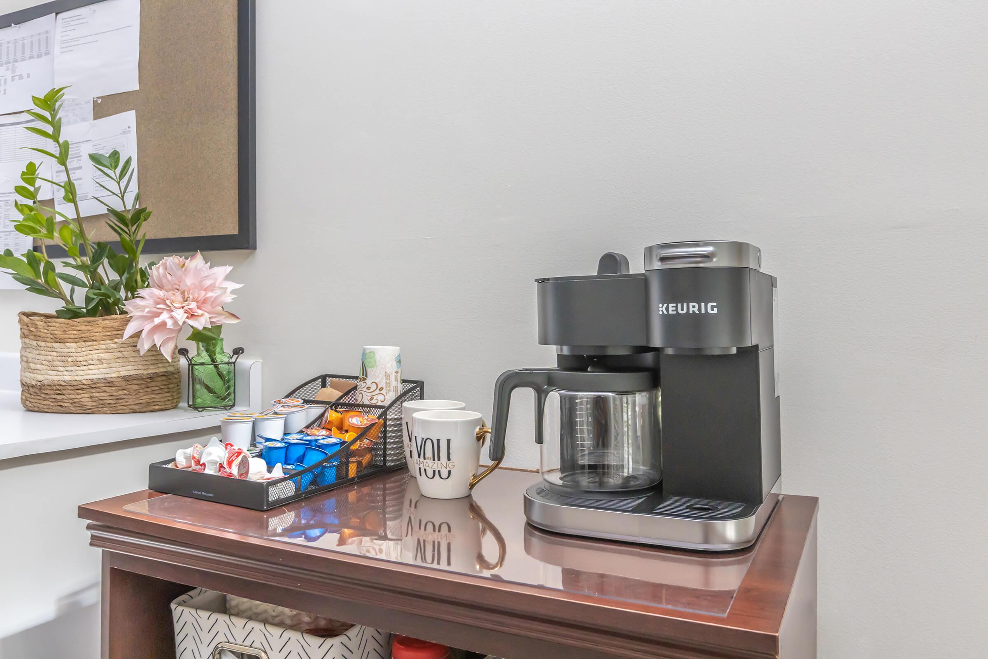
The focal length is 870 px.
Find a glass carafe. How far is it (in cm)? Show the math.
Location: (602, 441)
Edges: (542, 442), (660, 439)
Size in the image = √((660 − 542)² + (442 − 439)²) = 118 px
Actual size ≈ 14.2 cm
Distance = focal length × actual size ÷ size in the image = 870 × 14.2 ÷ 118 = 104.7 cm
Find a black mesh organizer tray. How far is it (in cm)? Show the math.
Location: (311, 473)
Edges: (155, 491), (422, 396)
Size in the image = √((422 − 155)² + (491 − 396)²) = 283 px
Actual size ≈ 39.1 cm
Distance = focal length × actual size ÷ size in the image = 870 × 39.1 ÷ 283 = 120.2 cm
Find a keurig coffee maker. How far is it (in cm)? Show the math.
Location: (656, 400)
Edges: (630, 539), (686, 243)
Size in the image = √((686 − 630)² + (539 − 243)²) = 301 px
Actual size ≈ 34.4 cm
Distance = focal length × actual size ÷ size in the image = 870 × 34.4 ÷ 301 = 99.4 cm
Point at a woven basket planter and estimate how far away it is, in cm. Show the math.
Location: (91, 367)
Edges: (22, 351), (180, 388)
Size in the image = √((180 − 22)² + (388 − 351)²) = 162 px
Actual size ≈ 28.0 cm
Distance = focal length × actual size ÷ size in the image = 870 × 28.0 ÷ 162 = 150.4 cm
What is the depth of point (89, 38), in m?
1.830
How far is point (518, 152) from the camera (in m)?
1.376
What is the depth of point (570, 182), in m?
1.339
